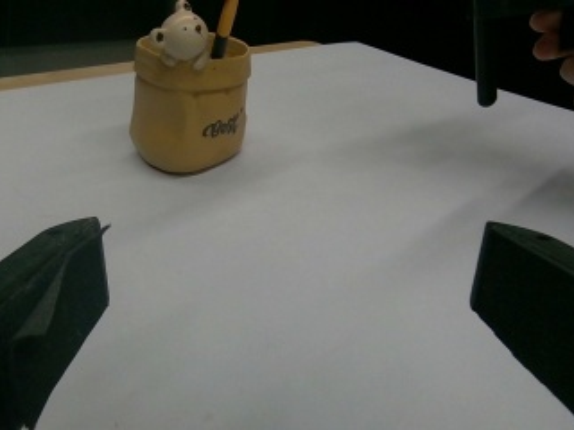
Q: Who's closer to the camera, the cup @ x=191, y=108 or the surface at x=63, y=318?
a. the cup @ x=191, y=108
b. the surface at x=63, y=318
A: b
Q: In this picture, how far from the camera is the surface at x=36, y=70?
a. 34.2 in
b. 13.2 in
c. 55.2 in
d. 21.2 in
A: c
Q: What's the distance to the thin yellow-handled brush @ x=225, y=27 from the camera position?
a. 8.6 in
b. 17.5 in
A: a
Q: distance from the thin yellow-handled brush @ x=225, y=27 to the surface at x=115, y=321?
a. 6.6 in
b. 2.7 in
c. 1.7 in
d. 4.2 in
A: a
